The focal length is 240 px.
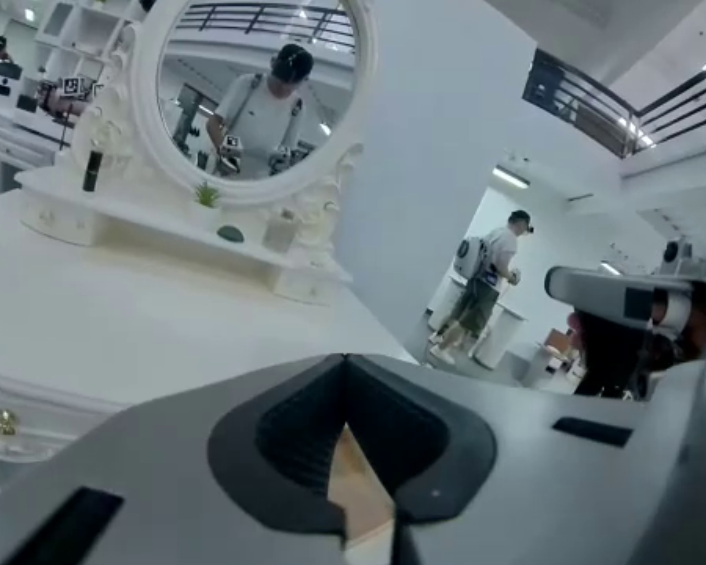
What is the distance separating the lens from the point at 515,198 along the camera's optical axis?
3.204 meters

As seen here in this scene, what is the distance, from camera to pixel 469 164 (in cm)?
76.5

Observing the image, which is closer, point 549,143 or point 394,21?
point 394,21

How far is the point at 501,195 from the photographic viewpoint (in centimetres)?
323.6

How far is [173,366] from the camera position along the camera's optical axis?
0.247m

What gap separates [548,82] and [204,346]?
382.7cm

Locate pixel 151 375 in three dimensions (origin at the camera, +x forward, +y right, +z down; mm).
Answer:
(218, -223, 115)

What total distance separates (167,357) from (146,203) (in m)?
0.310

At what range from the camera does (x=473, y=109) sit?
27.44 inches

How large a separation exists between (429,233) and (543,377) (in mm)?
3756

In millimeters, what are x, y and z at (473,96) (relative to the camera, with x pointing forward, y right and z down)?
(681, 478, -701)

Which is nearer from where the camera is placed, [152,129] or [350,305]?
[152,129]

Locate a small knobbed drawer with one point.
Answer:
(3, 422)

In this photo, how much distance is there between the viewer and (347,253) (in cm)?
89.6

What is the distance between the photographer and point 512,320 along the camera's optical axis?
8.541 ft

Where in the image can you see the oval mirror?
(264,71)

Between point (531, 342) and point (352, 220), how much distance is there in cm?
414.4

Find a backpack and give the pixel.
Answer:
(468, 253)

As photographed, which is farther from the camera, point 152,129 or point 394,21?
point 394,21

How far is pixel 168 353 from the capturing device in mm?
257
